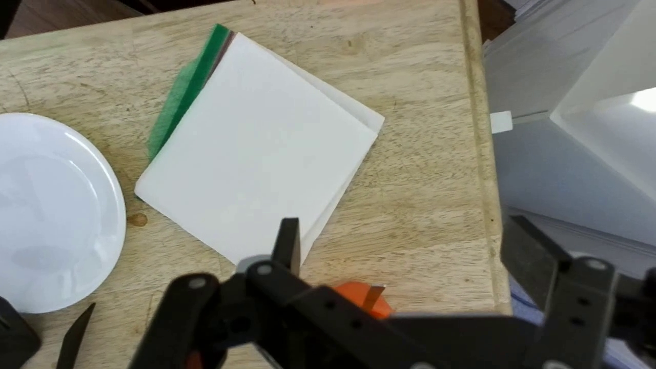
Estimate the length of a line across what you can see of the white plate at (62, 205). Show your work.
True span ≈ 15.6 cm
Opposite edges: (63, 124), (63, 307)
Apparent span = 307 - 124 = 183 px
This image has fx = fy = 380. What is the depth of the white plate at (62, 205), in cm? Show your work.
Distance = focal length · true span / apparent span = 380 · 15.6 / 183 = 32.4 cm
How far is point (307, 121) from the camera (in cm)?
31.8
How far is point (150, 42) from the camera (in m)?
0.321
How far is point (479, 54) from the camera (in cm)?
32.0
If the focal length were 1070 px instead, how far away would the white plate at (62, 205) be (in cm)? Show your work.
Distance = focal length · true span / apparent span = 1070 · 15.6 / 183 = 91.2 cm
